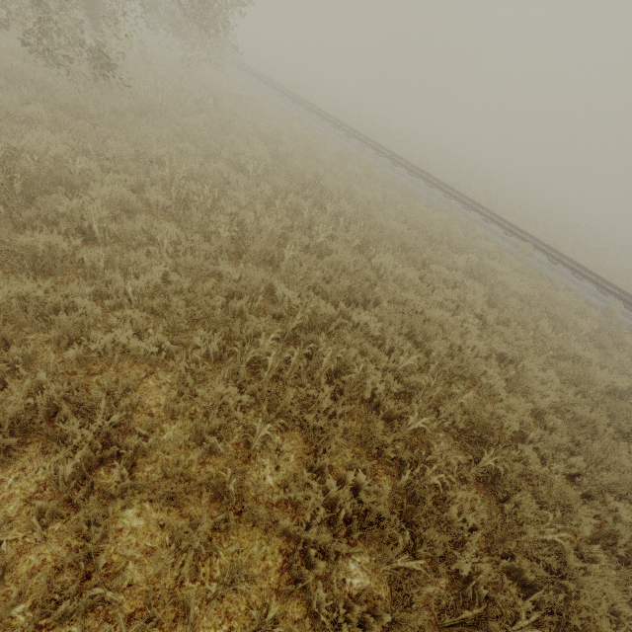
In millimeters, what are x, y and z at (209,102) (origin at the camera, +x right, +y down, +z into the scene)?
(-4152, -8362, 12359)

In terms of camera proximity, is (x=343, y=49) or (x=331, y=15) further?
(x=343, y=49)

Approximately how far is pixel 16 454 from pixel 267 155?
10.2m

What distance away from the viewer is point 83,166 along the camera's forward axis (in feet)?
18.2

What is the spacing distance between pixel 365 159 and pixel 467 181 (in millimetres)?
13811

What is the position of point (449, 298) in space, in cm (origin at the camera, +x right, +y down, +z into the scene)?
(343, -44, 811)

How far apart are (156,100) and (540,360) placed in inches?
510

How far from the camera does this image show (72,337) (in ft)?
12.3

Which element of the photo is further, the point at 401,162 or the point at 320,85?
the point at 320,85

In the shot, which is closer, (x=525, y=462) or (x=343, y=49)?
(x=525, y=462)

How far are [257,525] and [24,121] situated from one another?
9.45 m

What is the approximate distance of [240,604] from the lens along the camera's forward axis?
266 cm

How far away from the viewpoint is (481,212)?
1486cm

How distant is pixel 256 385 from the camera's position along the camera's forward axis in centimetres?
406

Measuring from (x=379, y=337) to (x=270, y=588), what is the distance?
3.83 m

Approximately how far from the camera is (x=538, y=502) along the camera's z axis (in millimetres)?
4383

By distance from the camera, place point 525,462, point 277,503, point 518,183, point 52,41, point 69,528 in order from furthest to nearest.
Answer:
point 518,183
point 52,41
point 525,462
point 277,503
point 69,528

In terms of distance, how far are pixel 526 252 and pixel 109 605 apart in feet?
49.0

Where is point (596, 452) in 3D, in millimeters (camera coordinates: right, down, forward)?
(4883, 2377, 5492)

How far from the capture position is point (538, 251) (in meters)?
14.1

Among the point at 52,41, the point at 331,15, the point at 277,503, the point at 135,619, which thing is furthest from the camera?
the point at 331,15

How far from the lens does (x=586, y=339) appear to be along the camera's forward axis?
9648mm
